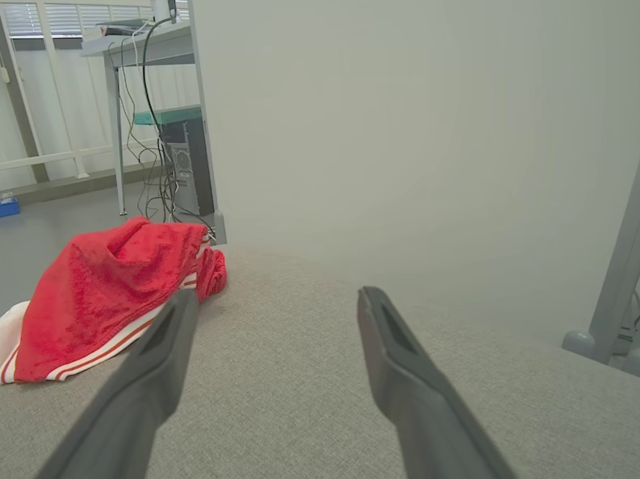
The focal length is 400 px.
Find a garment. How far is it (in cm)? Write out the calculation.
Position in the image: (110, 301)
Opposite edges: (19, 341), (206, 228)
Apparent span = √((206 - 19)² + (341 - 228)²) = 218 px
Physical span ≈ 19.1 cm
Distance from the camera = focal length × physical span / apparent span = 400 × 19.1 / 218 = 35.0 cm
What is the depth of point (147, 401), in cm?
7.5
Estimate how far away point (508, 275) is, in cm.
59.6
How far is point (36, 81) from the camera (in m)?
1.864
